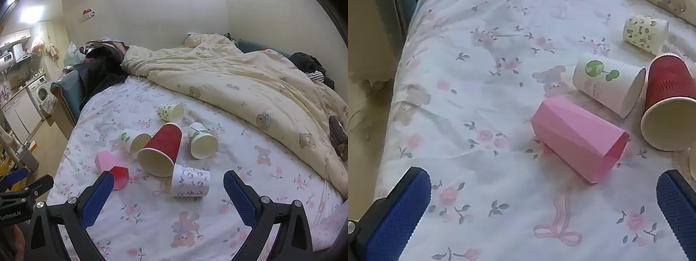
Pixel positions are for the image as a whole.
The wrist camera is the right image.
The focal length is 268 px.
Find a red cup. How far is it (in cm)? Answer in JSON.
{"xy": [672, 105], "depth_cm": 27.2}
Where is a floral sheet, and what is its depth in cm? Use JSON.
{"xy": [498, 24], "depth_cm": 45.6}
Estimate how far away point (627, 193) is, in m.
0.273
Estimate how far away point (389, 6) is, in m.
0.442
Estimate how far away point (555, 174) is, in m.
0.283
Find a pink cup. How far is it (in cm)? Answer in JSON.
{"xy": [578, 143], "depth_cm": 25.5}
